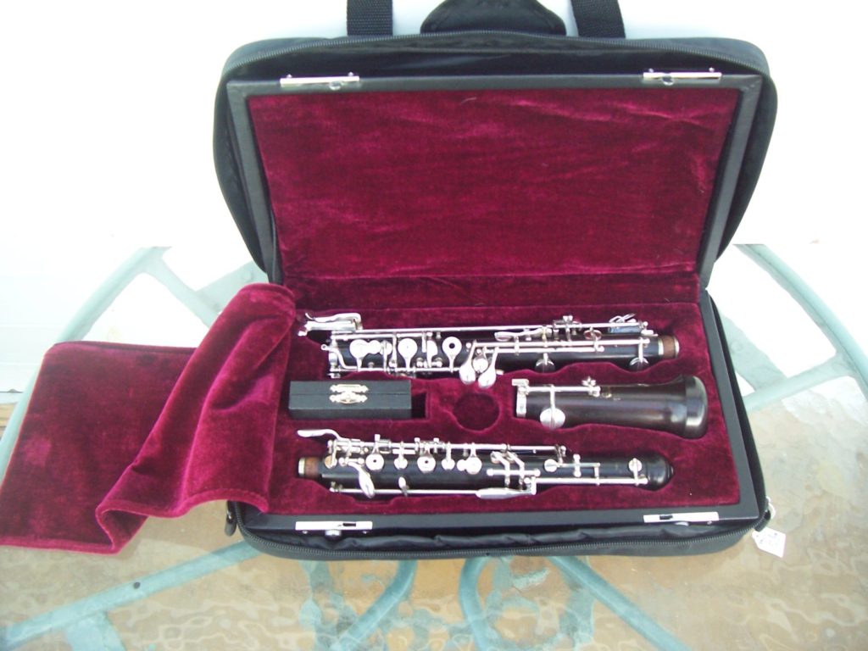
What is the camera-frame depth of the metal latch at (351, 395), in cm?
57.4
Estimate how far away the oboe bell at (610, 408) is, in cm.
58.5
